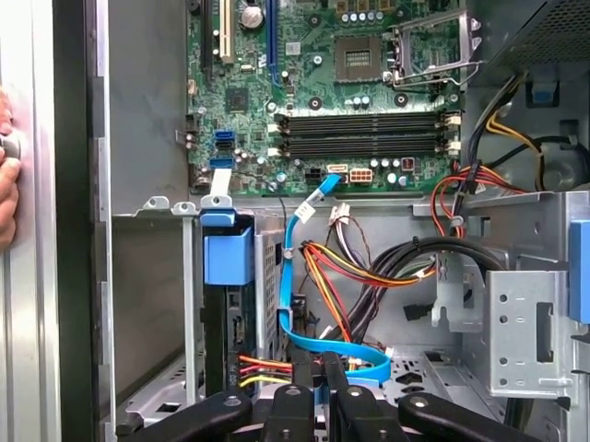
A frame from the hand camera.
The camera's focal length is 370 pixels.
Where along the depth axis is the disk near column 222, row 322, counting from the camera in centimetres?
19.9cm.
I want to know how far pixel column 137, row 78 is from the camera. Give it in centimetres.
About 26.9cm from the camera.
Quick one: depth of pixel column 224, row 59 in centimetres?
Approximately 32.6cm.
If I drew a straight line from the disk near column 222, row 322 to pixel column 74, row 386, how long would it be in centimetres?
Approximately 8.2cm.
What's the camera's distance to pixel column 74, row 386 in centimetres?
I'd estimate 18.8cm.
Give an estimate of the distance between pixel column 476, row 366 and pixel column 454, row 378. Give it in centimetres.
About 2.0cm apart.
